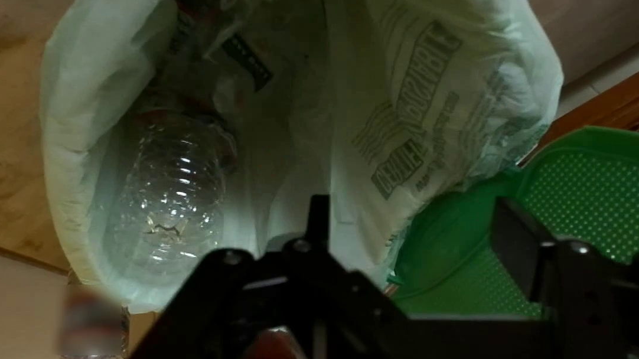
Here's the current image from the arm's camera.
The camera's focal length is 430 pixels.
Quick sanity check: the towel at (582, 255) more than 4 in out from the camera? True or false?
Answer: can't see any towel
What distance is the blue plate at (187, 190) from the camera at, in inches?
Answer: blue plate not visible
the depth at point (2, 287), in inches?
Answer: 70.3
Give the pixel coordinates of a pale green bag.
Answer: (469, 75)
